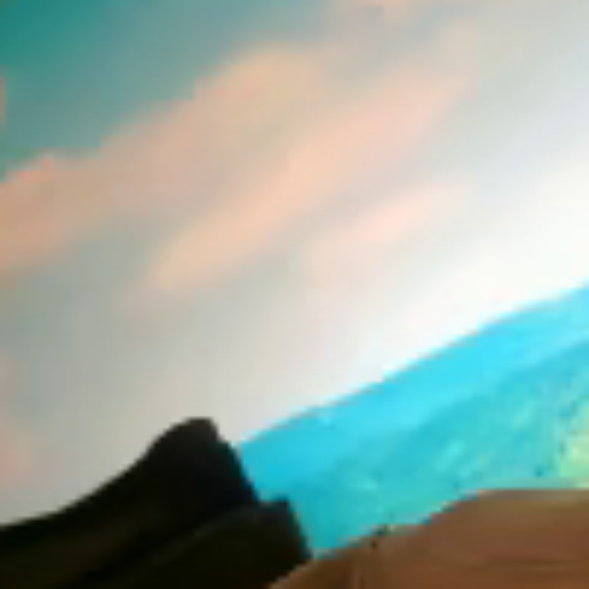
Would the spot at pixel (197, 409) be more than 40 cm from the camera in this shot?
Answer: Yep.
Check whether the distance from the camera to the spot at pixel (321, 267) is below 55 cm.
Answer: Nope.
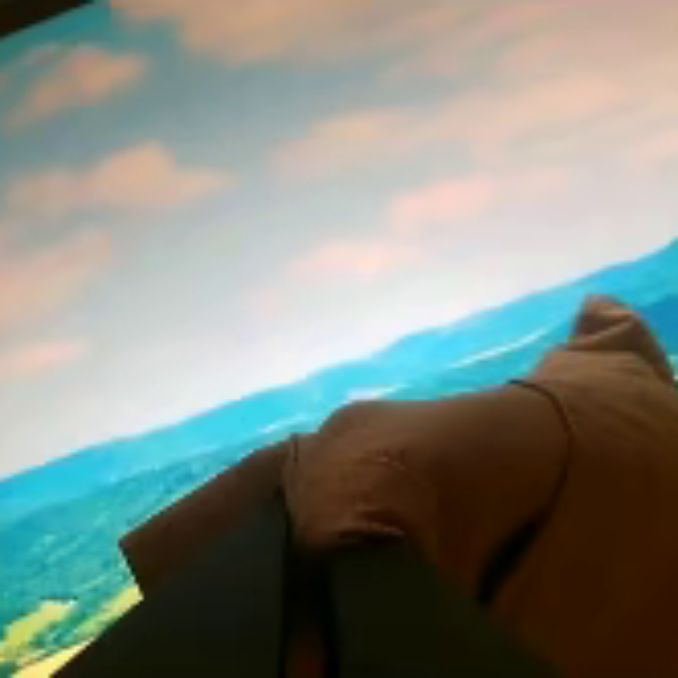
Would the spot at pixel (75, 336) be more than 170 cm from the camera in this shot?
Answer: Nope.
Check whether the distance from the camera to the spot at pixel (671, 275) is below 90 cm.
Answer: Yep.
